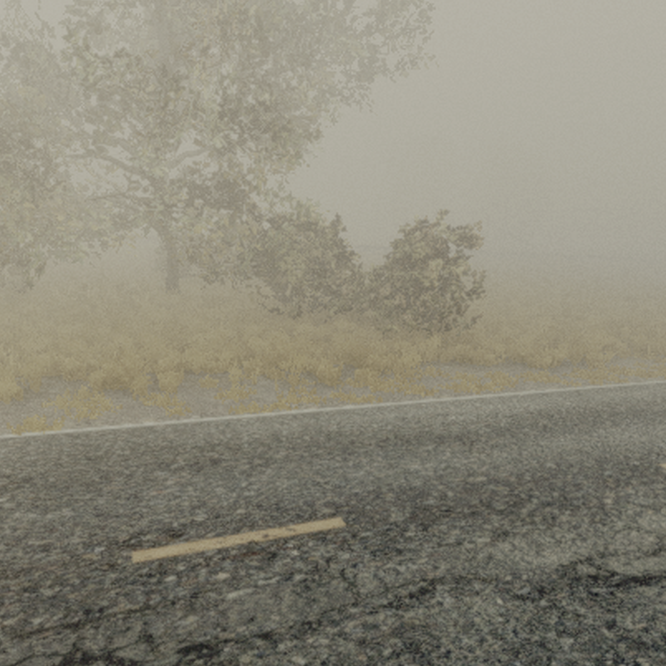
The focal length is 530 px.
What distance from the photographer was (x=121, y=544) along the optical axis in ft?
16.5

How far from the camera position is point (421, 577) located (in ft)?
16.1

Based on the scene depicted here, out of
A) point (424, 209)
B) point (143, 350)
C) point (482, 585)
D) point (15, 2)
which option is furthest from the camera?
point (424, 209)

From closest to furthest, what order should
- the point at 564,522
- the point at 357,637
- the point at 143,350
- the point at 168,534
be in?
the point at 357,637 < the point at 168,534 < the point at 564,522 < the point at 143,350

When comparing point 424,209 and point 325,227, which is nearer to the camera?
point 325,227

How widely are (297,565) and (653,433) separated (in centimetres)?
725

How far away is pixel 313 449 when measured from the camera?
757 centimetres

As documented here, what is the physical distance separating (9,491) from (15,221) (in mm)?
11145

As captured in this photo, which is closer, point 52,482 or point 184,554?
point 184,554

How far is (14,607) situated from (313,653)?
2512 millimetres

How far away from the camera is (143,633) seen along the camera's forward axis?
12.9 feet

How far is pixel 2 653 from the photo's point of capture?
3.65 metres

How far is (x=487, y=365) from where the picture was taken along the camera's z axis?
13.9 meters

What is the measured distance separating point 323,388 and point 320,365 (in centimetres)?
65

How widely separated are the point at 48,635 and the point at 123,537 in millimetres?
1315

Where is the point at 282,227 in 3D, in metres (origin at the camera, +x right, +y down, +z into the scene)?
(-1.53, -3.05, 16.17)

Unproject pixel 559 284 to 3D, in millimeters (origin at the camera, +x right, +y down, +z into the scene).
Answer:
(13282, -2705, 32206)

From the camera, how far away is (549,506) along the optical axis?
6.42m

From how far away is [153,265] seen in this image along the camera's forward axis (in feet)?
91.9

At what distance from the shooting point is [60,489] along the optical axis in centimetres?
597

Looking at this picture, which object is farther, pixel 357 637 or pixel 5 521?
pixel 5 521
